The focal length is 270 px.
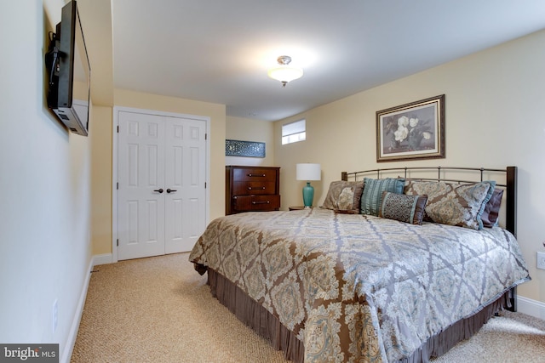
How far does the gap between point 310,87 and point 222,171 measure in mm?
1932

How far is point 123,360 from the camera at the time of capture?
5.40 feet

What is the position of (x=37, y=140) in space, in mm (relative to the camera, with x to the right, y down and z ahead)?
(-877, -153, 1002)

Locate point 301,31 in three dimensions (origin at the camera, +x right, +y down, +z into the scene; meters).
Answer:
(0.24, -1.25, 2.23)

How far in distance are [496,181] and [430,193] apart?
22.4 inches

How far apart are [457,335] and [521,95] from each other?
81.0 inches

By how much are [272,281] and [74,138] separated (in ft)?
5.53

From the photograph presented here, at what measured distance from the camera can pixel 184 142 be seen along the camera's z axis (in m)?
4.13

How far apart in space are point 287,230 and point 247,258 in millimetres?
371

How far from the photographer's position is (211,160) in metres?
4.36

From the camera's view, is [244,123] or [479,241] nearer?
[479,241]

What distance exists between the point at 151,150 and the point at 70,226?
234 centimetres

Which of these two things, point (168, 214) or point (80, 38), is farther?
point (168, 214)

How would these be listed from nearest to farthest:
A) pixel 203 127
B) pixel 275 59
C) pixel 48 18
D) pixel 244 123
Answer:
pixel 48 18, pixel 275 59, pixel 203 127, pixel 244 123

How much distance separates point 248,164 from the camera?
5.39m

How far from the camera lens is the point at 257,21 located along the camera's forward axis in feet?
6.93

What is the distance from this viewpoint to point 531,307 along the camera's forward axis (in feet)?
7.32

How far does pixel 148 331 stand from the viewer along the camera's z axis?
1960mm

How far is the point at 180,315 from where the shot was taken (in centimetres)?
221

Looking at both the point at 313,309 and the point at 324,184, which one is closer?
the point at 313,309

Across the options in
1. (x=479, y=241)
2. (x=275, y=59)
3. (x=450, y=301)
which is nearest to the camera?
(x=450, y=301)

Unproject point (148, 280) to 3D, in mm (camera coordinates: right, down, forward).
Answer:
(-1370, 1102, 2965)

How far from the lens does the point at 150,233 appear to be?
12.8ft
